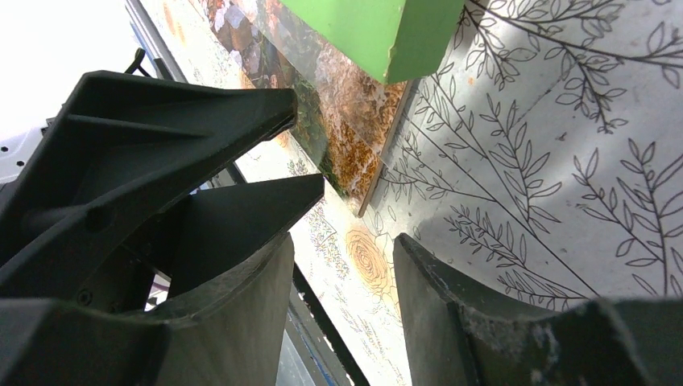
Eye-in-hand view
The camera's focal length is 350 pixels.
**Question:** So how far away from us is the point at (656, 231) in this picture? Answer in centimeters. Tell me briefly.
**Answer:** It's 7.6cm away.

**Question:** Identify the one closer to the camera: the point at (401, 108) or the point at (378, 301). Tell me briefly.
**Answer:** The point at (401, 108) is closer.

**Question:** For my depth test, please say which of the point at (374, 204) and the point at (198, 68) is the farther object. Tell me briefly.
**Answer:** The point at (198, 68) sits farther back.

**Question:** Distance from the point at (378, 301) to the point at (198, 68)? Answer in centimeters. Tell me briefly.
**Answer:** Roughly 29.0cm.

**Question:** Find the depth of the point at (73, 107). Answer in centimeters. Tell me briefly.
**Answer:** Somewhere near 12.2cm.

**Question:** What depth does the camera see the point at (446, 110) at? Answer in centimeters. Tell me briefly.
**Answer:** Around 11.2cm.

